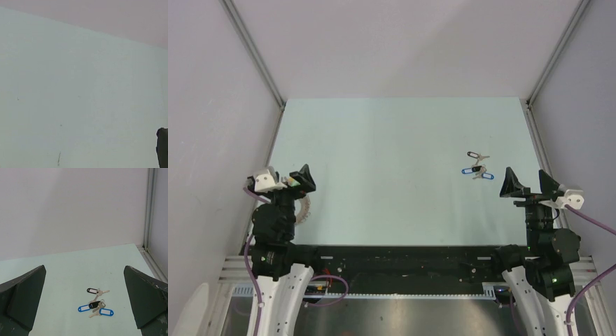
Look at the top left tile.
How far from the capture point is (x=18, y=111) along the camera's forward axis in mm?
512

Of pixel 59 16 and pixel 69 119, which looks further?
pixel 59 16

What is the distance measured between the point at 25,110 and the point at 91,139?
0.407 ft

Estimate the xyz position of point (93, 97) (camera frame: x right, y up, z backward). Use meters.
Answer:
(0.018, -0.026, -0.580)

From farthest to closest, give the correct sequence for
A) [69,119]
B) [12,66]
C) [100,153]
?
1. [12,66]
2. [69,119]
3. [100,153]

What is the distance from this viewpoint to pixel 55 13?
731 mm

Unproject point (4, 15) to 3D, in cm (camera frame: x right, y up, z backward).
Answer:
(-18.8, 15.9, -71.4)

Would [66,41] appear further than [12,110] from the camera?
Yes

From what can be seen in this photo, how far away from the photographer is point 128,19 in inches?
28.23

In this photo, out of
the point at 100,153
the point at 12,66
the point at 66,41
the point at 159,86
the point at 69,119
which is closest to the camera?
the point at 100,153

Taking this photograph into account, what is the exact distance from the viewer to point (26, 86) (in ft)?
1.84

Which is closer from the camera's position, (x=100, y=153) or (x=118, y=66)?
(x=100, y=153)

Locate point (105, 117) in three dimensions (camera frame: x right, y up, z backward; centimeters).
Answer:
(3.8, -6.1, -54.9)

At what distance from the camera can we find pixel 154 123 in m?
0.57

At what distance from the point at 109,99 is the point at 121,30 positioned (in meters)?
0.22

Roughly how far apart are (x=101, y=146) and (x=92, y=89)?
0.442 ft

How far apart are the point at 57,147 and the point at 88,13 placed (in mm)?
362

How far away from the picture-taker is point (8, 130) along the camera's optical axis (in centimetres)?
47.7

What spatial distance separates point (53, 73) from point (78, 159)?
20.1cm

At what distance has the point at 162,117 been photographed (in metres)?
0.58

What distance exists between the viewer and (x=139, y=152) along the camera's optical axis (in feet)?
1.67

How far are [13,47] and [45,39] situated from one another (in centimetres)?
8.0

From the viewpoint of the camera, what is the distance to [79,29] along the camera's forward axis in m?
0.74
